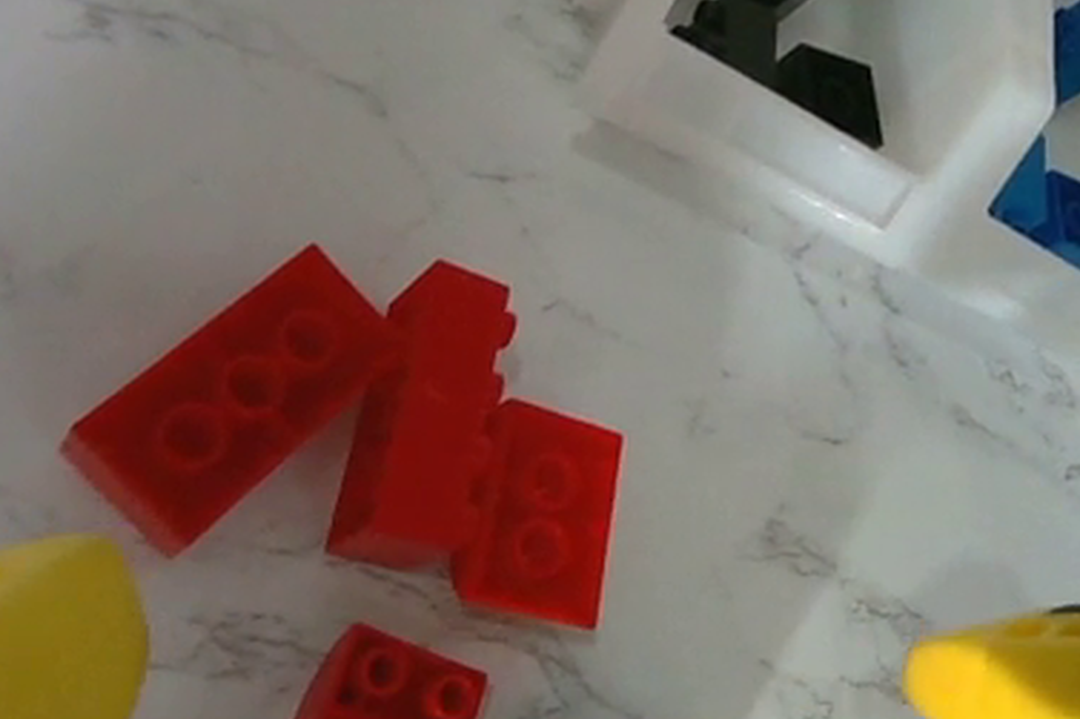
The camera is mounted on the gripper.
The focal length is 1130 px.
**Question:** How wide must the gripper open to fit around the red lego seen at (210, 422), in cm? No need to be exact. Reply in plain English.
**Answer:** Measured across, the red lego seen at (210, 422) comes to 3 cm.

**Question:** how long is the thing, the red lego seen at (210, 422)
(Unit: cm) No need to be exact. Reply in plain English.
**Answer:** The estimate for the length of the red lego seen at (210, 422) is 6 cm.

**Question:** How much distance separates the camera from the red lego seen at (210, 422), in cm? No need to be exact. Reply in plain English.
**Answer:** Along the camera's viewing axis, the red lego seen at (210, 422) is 23 cm out.

